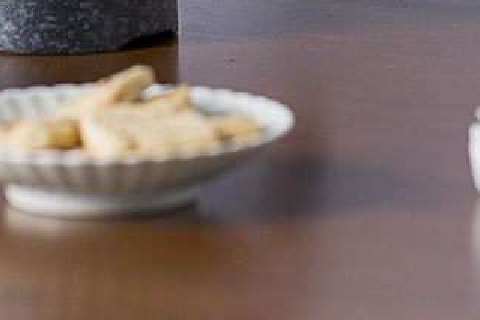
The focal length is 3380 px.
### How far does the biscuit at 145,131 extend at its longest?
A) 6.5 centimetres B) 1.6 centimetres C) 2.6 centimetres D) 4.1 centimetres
D) 4.1 centimetres

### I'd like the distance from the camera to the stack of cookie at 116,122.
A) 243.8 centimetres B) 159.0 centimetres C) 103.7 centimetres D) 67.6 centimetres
C) 103.7 centimetres

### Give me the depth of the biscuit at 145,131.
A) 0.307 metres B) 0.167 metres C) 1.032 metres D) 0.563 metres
C) 1.032 metres

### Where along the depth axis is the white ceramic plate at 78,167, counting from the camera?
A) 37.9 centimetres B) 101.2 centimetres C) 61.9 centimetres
B) 101.2 centimetres

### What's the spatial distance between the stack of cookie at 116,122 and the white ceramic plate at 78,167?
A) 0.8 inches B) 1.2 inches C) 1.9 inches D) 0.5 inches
B) 1.2 inches

